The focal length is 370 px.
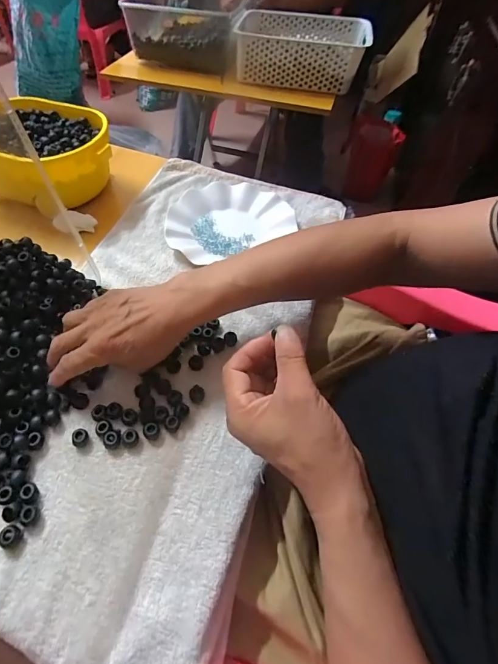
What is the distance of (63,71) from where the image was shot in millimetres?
1223

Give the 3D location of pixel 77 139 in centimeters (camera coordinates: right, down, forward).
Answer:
(-26.2, -29.3, 48.7)

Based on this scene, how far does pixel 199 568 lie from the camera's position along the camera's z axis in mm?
324

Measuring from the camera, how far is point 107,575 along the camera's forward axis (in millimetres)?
313

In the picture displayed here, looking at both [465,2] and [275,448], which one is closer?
[275,448]

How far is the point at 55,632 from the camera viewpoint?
0.955 ft

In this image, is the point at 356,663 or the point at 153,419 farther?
the point at 153,419

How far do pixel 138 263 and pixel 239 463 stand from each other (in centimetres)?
27.5

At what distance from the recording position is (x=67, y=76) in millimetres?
1256

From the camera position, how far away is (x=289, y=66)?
794mm

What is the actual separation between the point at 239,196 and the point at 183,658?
0.51m

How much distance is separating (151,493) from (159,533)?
29mm

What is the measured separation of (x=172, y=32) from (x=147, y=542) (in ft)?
3.74

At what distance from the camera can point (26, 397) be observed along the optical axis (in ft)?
1.14

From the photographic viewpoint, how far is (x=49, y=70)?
121.6 centimetres

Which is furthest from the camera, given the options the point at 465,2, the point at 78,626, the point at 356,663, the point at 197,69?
the point at 465,2

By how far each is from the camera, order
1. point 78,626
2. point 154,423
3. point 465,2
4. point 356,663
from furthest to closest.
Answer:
1. point 465,2
2. point 154,423
3. point 78,626
4. point 356,663

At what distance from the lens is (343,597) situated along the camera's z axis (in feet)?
0.87

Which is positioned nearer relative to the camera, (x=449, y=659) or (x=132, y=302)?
(x=449, y=659)

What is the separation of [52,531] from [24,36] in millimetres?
1601

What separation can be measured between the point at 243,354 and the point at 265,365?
32 millimetres

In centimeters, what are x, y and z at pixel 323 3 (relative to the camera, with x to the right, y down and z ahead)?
(28.3, -126.5, 126.9)

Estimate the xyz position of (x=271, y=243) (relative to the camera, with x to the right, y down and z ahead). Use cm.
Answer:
(2.0, -9.5, 37.6)
